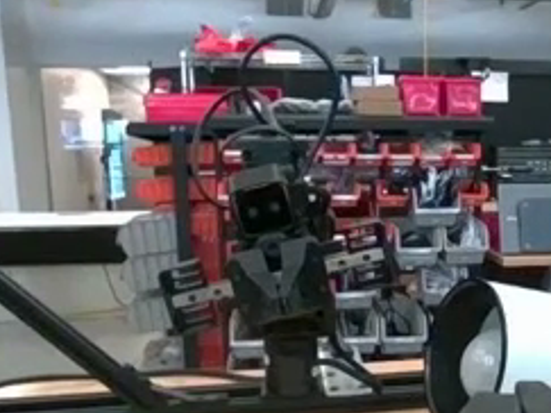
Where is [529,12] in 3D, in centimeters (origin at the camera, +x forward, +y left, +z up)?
(500.8, -175.6, 136.1)

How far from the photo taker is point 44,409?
799 millimetres

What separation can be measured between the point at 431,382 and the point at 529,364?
10.4 centimetres

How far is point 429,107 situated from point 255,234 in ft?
5.88

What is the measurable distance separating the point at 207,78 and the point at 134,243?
990 mm

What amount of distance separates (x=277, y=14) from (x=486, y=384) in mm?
4985

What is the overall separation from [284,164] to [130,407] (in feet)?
1.01

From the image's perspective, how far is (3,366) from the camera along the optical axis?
138.41 inches

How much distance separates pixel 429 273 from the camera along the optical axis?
2286mm

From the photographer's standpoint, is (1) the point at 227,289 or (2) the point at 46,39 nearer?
(1) the point at 227,289

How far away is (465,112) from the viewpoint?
2.31m

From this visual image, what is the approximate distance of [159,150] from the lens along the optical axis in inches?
109.26

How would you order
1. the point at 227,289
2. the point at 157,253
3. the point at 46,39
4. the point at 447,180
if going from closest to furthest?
1. the point at 227,289
2. the point at 447,180
3. the point at 157,253
4. the point at 46,39

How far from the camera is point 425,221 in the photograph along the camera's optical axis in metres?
2.28

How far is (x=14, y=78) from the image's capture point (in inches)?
211.45

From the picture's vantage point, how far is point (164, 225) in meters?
2.78

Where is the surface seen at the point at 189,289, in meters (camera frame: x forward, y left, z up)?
(0.614, 0.066, -0.067)

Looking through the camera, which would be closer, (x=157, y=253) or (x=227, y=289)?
(x=227, y=289)

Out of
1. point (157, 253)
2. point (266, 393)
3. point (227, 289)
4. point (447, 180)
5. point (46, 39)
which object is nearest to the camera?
point (227, 289)

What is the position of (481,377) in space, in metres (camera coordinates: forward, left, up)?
(0.480, -0.140, -0.116)

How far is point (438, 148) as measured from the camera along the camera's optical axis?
231.0cm

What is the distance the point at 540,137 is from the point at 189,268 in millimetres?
4494
